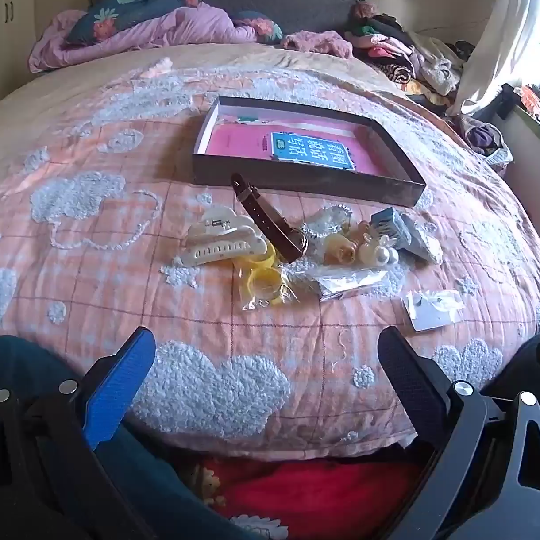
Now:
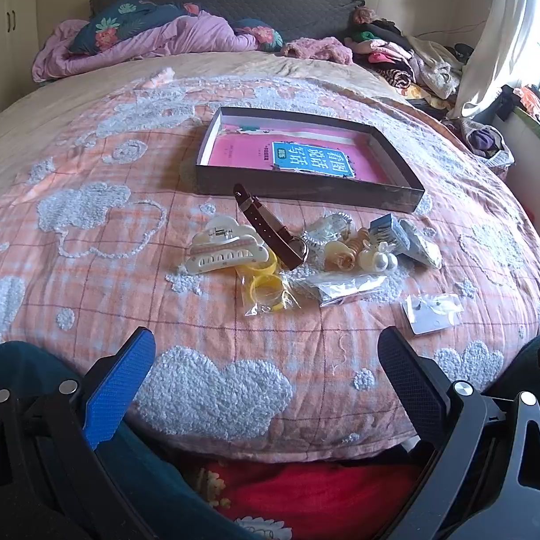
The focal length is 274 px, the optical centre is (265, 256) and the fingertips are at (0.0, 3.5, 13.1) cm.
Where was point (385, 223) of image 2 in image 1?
[386, 217]
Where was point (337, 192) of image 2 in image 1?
[336, 184]
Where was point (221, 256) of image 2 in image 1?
[218, 248]
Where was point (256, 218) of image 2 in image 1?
[254, 209]
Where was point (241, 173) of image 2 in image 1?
[239, 162]
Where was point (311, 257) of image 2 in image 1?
[311, 250]
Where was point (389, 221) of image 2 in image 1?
[390, 214]
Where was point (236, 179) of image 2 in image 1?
[234, 168]
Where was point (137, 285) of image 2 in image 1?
[130, 278]
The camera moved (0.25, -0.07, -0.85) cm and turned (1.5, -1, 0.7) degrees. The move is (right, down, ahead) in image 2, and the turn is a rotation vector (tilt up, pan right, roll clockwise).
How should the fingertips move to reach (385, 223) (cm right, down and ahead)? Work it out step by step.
In image 1: (386, 217)
Lens distortion: small
With the camera's turn undone = (386, 217) rotated by (-1.5, 1, -0.7) degrees = (391, 223)
Shift in x = 391 - 385 = 6 px, too small to triangulate
Estimated depth ≈ 27.1 cm
Right of the camera ≈ 12.9 cm
Down from the camera ≈ -3.5 cm
From the fingertips = (right, down, depth) - fingertips = (12.9, -3.5, 27.1) - (0.0, 3.5, 13.1) = (12.9, -7.0, 14.0) cm
Between the fingers? no
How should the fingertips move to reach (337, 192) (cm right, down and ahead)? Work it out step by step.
In image 1: (336, 184)
Lens distortion: small
With the camera's turn undone = (336, 184) rotated by (-1.5, 1, -0.7) degrees = (340, 190)
Shift in x = 340 - 337 = 3 px, too small to triangulate
Estimated depth ≈ 32.2 cm
Right of the camera ≈ 8.9 cm
Down from the camera ≈ -7.9 cm
From the fingertips = (right, down, depth) - fingertips = (8.9, -7.9, 32.2) - (0.0, 3.5, 13.1) = (8.9, -11.4, 19.1) cm
Between the fingers? no
